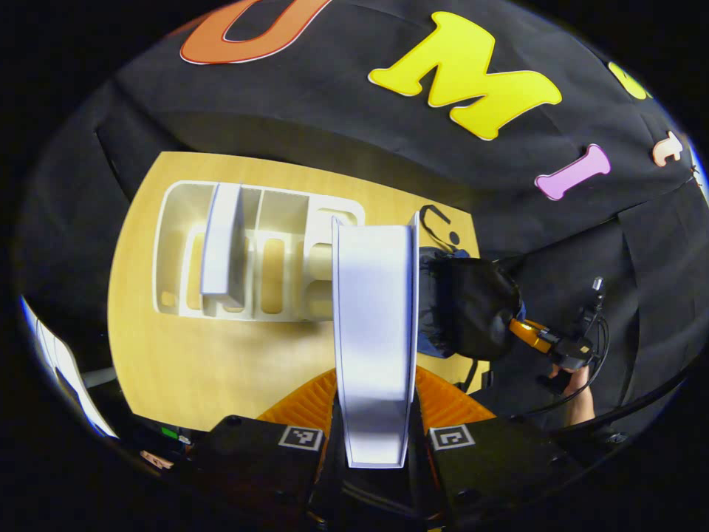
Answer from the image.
Has the bookshelf near column 255, row 258 got more than 38 inches of space between it and the camera? Answer: No.
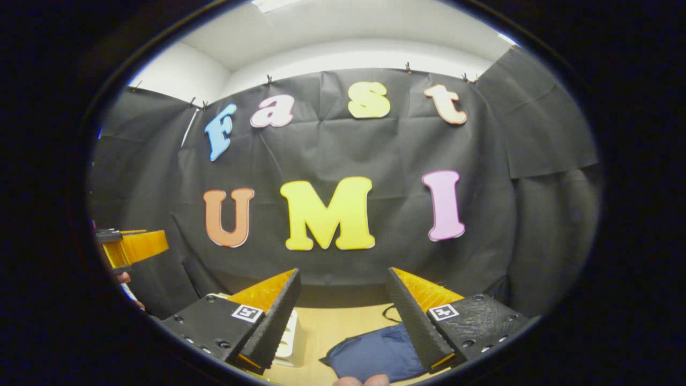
Has the wooden table near column 343, row 327 got more than 8 inches of space between it and the camera? Answer: Yes.
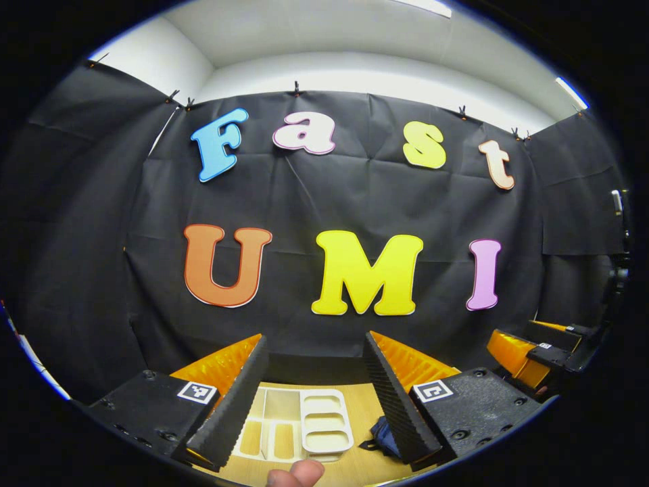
Has the surface at column 430, row 329 got more than 50 inches of space between it and the camera? Answer: No.
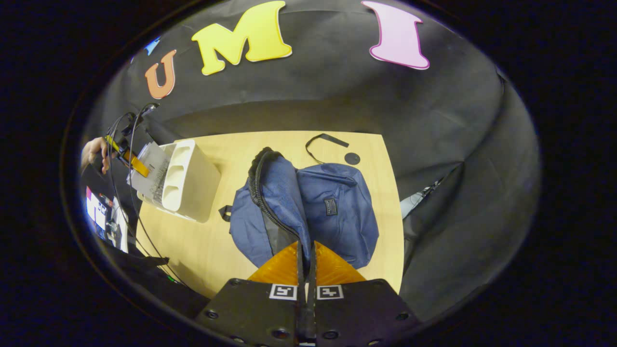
Has the surface at column 205, row 102 got more than 44 inches of space between it and the camera? Answer: No.
